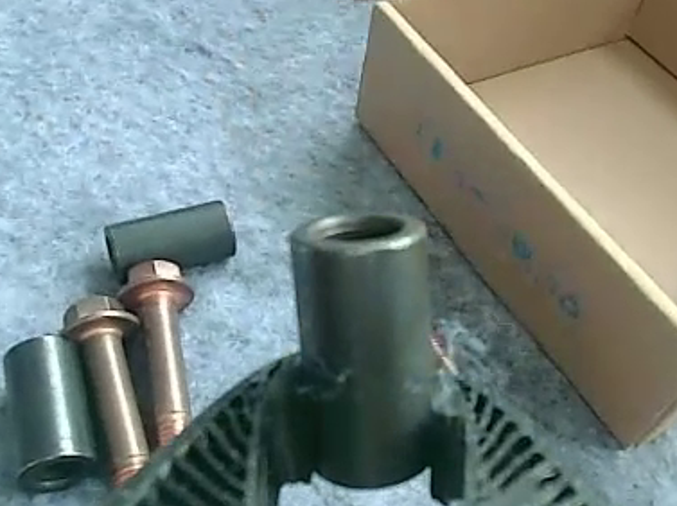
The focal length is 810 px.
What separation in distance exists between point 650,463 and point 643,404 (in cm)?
2.4

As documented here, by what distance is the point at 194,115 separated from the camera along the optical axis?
29.1 centimetres

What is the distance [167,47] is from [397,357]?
242 millimetres

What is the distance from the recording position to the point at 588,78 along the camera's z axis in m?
0.333

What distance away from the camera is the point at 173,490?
9.1cm

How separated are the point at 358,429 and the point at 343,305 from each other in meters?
0.017

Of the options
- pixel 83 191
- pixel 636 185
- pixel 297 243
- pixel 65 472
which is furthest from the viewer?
pixel 636 185

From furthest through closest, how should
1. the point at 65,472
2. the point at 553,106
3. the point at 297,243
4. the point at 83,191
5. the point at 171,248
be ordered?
the point at 553,106, the point at 83,191, the point at 171,248, the point at 65,472, the point at 297,243

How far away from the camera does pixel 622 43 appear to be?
1.155 ft

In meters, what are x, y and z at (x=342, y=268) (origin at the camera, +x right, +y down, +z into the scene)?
(0.000, 0.002, 0.096)

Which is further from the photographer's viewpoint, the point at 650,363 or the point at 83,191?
the point at 83,191

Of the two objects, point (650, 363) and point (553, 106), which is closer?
point (650, 363)

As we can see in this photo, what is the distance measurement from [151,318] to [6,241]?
5.6cm

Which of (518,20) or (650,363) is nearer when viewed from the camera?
(650,363)

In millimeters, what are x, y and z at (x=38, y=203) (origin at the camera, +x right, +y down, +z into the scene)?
(-91, -15, 257)

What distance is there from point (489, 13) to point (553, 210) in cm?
10.7

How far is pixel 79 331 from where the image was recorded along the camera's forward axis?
0.216 metres

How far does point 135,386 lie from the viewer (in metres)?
0.221

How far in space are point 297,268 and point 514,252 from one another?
0.149 meters

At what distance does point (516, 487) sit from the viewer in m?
0.095

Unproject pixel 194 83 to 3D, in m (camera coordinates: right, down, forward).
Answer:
(-0.052, -0.062, 0.301)

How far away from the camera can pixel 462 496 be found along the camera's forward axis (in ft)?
0.341

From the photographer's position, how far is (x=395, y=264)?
0.318 ft
